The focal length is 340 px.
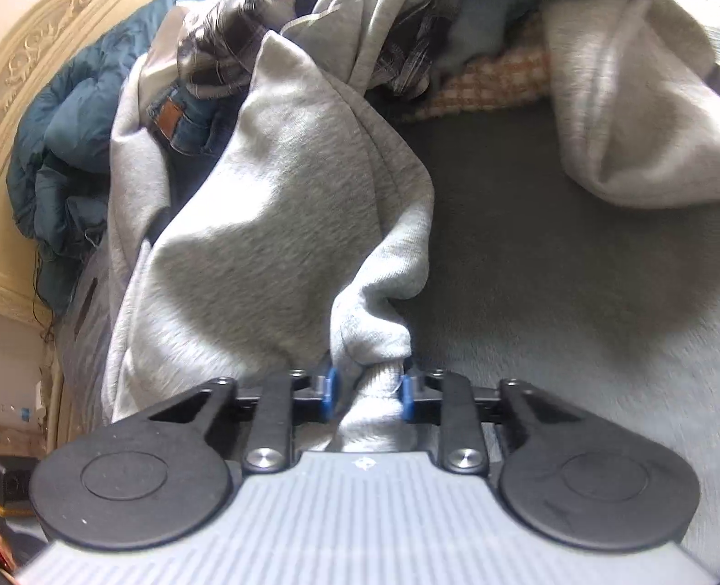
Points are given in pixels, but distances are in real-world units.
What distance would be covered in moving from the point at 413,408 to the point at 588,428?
0.163 feet

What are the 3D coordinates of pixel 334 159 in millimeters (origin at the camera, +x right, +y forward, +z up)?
(-11, 145, 59)

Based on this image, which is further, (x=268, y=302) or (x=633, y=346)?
(x=268, y=302)

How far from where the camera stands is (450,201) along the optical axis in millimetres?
170

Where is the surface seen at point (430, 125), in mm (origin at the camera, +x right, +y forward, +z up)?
(44, 194, 105)

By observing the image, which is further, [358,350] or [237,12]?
[237,12]

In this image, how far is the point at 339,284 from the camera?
16.3 cm

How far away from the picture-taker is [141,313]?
0.474 feet

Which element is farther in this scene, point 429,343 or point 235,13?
point 235,13

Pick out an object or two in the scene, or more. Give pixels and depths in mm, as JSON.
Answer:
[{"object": "bed", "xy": [565, 251], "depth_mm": 129}]

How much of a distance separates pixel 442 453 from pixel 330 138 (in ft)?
0.438

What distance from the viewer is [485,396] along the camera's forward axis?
91 millimetres

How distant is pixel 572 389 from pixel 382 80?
208 mm

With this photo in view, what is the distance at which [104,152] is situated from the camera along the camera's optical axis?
65.2 centimetres

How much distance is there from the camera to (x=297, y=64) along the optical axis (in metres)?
0.148

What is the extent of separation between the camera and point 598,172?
12.0 centimetres

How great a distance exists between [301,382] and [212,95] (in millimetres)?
304

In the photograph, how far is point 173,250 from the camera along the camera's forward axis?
13.9 cm
